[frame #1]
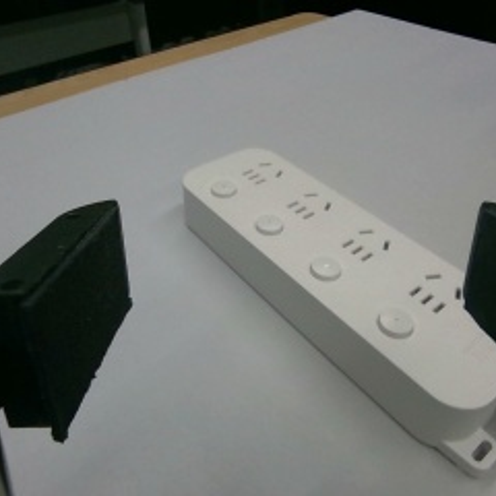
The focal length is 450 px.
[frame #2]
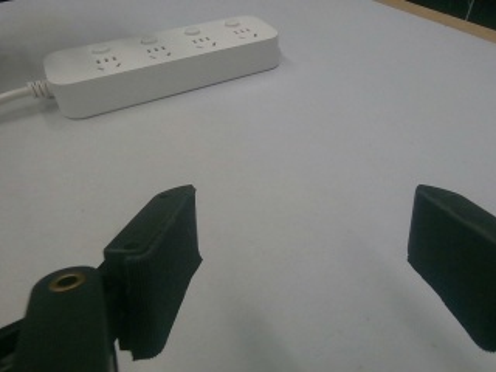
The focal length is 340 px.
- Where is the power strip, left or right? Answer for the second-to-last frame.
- right
